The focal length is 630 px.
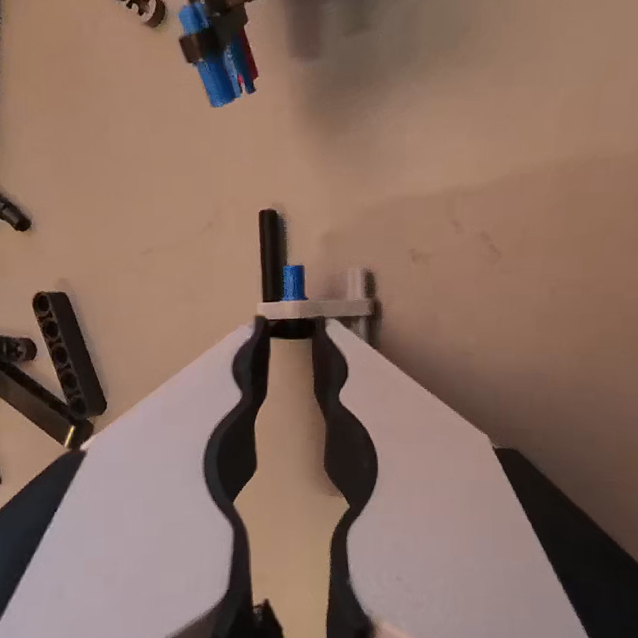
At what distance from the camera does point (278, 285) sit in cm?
16.2

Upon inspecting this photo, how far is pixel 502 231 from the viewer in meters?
0.145

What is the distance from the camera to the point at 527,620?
67mm

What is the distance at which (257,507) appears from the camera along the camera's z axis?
16.8 centimetres

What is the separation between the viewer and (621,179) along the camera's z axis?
136 mm

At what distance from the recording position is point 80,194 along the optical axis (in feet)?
0.613

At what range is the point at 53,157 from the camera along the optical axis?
0.190 meters

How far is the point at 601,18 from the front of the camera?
13.7 cm

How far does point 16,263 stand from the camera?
0.197m
